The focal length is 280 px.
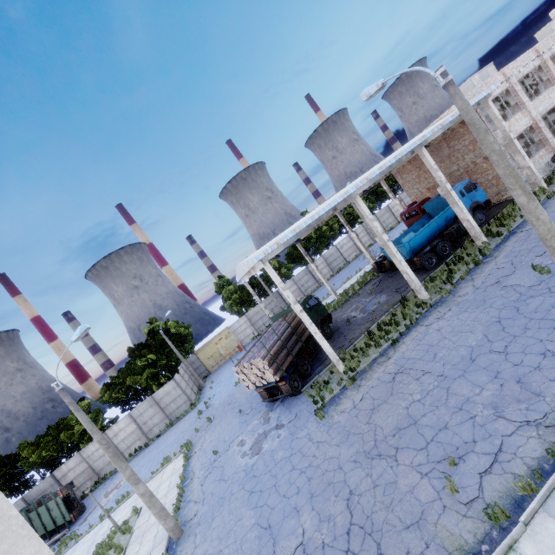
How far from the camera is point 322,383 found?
16406mm

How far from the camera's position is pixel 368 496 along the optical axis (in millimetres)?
8500

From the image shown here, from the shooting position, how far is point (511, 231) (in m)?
17.8

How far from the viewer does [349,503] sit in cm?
870

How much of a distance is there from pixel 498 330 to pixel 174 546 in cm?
1650

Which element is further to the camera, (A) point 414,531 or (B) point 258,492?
(B) point 258,492

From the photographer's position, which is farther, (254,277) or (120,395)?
(254,277)

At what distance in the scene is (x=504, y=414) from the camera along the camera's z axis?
799cm

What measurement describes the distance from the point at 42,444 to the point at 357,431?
3452 cm

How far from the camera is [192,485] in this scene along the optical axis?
1589cm

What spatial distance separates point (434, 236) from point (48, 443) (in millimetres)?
42126

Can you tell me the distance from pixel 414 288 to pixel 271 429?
39.6 ft

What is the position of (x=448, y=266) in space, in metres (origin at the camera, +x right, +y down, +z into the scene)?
(11.83, -0.75, 19.17)

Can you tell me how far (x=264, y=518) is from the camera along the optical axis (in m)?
10.4

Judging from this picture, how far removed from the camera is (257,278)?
4422cm

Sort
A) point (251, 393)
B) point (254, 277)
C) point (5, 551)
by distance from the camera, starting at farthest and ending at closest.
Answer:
point (254, 277) > point (251, 393) > point (5, 551)

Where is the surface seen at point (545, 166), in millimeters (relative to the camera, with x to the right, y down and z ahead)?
(21384, -8878, 22109)

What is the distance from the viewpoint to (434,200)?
22.8 m

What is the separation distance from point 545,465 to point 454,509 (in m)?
2.31

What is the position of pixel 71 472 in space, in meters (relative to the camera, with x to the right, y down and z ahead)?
(-20.50, 19.38, 27.62)

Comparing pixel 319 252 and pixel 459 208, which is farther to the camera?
pixel 319 252

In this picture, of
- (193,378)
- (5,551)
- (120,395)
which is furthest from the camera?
(193,378)

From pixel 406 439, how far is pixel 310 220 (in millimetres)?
10784
